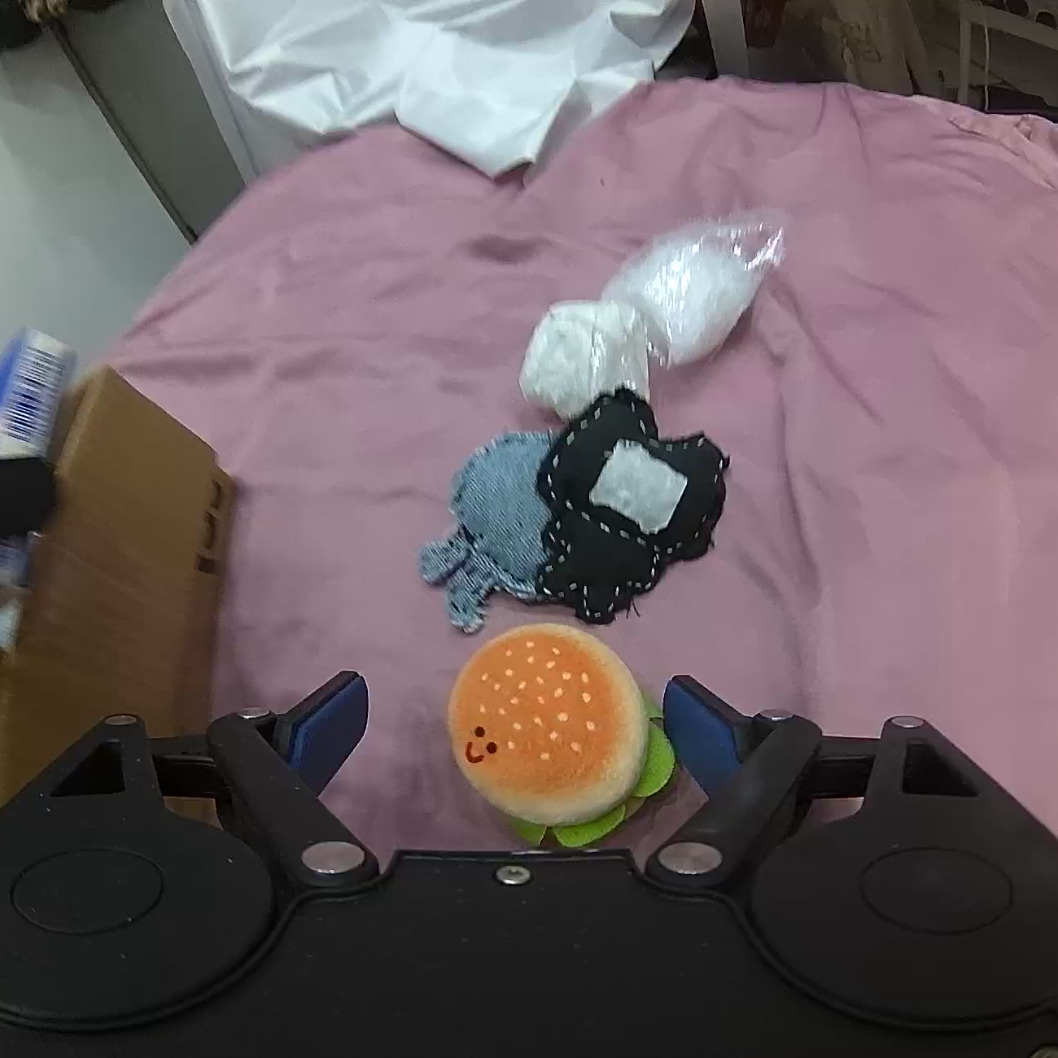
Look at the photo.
A grasp on the black stitched felt toy requires a jaw opening of about 0.057 m.
Comparing how far the burger plush and the black stitched felt toy are from the camera, the farther is the black stitched felt toy.
The direct distance between the box seen at x=128, y=560 and the black stitched felt toy seen at x=602, y=560 works out to 0.178 m.
